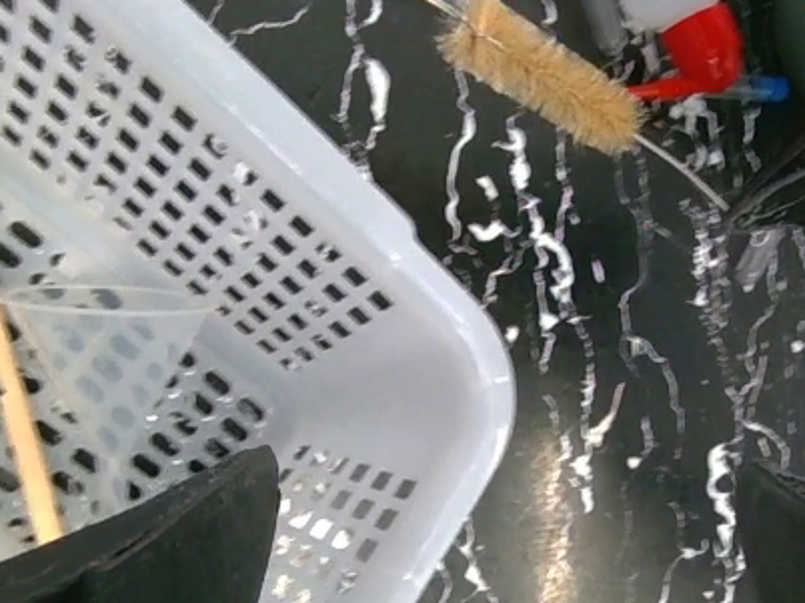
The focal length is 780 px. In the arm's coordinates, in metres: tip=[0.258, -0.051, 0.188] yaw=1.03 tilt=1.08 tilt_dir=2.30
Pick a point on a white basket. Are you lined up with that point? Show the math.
White basket: pixel (101, 115)
Going straight down, the gripper lands at: (317, 474)
Error right in the image ≈ -0.074 m
Error up in the image ≈ 0.100 m
Image right, in the arm's axes = (cos(yaw), sin(yaw)) = (cos(1.03), sin(1.03)) = (0.515, 0.857)
Image up, in the arm's axes = (-sin(yaw), cos(yaw)) = (-0.857, 0.515)
Move = error right · image right + error up · image up = -0.074 · (0.515, 0.857) + 0.100 · (-0.857, 0.515) = (-0.124, -0.012) m
Target = tip + move = (0.258, -0.051) + (-0.124, -0.012) = (0.134, -0.063) m
Length of the move = √((-0.124)² + (-0.012)²) = 0.125 m
Lined up (within 0.02 m)? 0.125 ≥ 0.02, so no
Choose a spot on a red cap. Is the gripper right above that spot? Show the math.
Red cap: pixel (705, 45)
Going straight down, the gripper lands at: (317, 474)
Error right in the image ≈ 0.181 m
Error up in the image ≈ 0.212 m
Image right, in the arm's axes = (cos(yaw), sin(yaw)) = (cos(1.03), sin(1.03)) = (0.515, 0.857)
Image up, in the arm's axes = (-sin(yaw), cos(yaw)) = (-0.857, 0.515)
Move = error right · image right + error up · image up = 0.181 · (0.515, 0.857) + 0.212 · (-0.857, 0.515) = (-0.088, 0.264) m
Target = tip + move = (0.258, -0.051) + (-0.088, 0.264) = (0.170, 0.213) m
Length of the move = √((-0.088)² + 0.264²) = 0.278 m
Lined up (within 0.02 m)? 0.278 ≥ 0.02, so no
